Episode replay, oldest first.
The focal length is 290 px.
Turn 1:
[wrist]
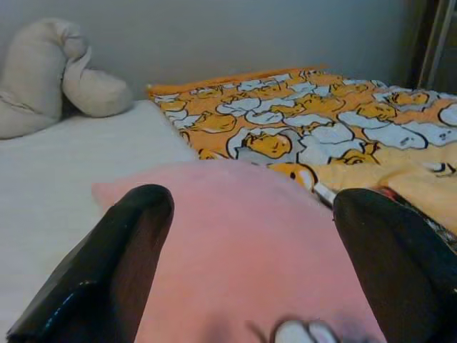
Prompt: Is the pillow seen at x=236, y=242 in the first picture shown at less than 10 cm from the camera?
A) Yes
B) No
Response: B) No

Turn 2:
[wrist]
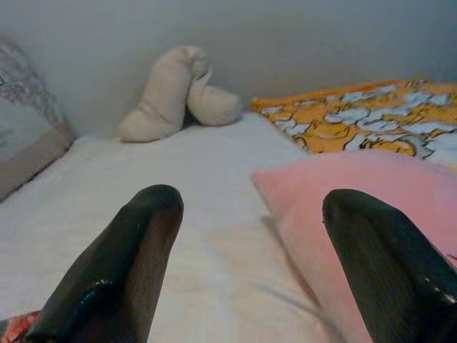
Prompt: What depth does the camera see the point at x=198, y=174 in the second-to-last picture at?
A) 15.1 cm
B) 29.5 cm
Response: B) 29.5 cm

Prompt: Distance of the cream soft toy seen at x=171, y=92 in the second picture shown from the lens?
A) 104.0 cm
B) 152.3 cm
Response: A) 104.0 cm

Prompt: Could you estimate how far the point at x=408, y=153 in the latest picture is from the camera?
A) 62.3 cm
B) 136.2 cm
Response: A) 62.3 cm

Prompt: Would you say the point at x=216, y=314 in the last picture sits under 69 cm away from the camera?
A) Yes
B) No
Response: A) Yes

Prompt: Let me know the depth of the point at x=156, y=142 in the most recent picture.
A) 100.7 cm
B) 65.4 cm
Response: A) 100.7 cm

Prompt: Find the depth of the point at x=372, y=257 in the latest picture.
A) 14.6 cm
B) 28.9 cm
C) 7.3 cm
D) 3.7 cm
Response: C) 7.3 cm

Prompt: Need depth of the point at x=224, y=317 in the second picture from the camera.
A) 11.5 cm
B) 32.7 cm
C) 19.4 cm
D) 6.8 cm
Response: B) 32.7 cm

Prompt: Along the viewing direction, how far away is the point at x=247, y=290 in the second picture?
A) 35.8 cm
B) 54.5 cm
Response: A) 35.8 cm

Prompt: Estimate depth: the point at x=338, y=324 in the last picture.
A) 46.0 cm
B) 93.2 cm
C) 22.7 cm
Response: C) 22.7 cm

